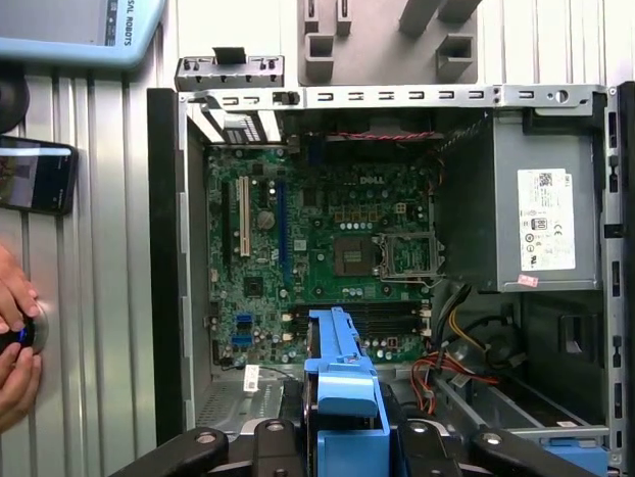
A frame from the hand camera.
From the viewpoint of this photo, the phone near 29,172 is 17 inches away.
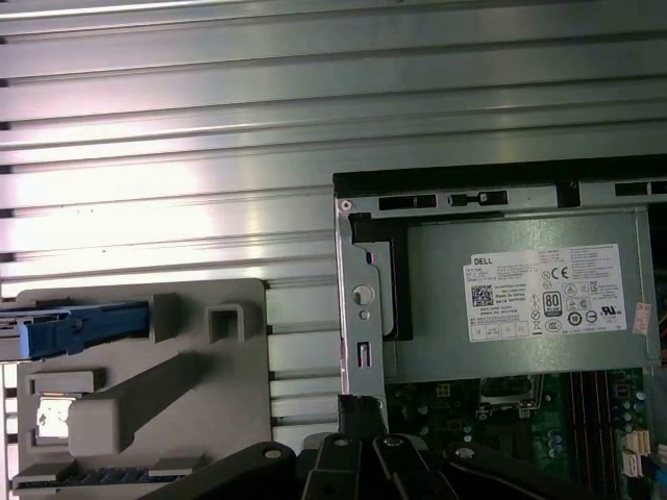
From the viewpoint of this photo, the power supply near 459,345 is 8 inches away.
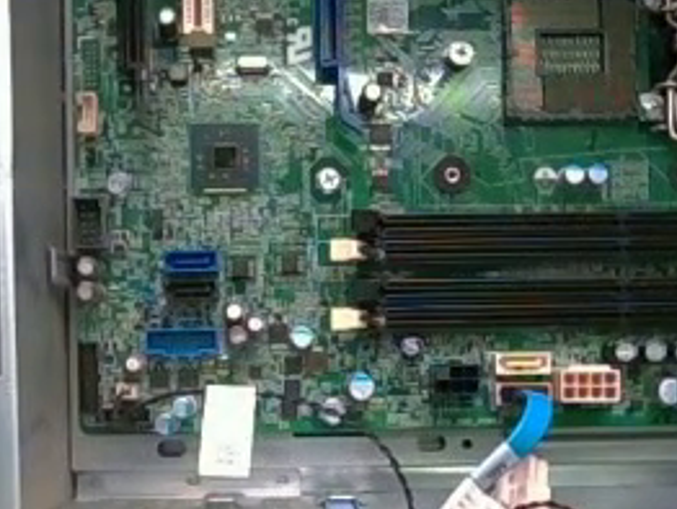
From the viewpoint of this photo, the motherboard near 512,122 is 13 inches away.
